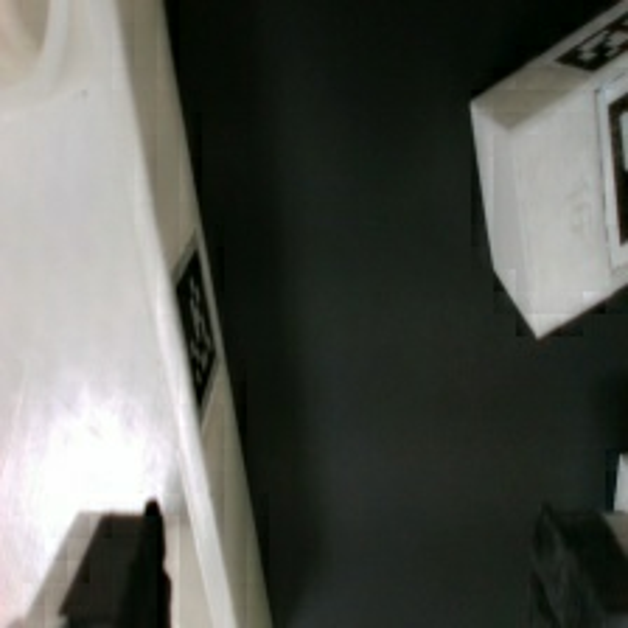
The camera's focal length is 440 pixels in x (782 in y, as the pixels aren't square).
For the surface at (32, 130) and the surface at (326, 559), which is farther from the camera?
the surface at (326, 559)

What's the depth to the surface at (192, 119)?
129 mm

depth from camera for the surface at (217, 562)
123 mm

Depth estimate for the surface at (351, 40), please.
125 mm

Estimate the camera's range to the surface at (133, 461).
151 mm

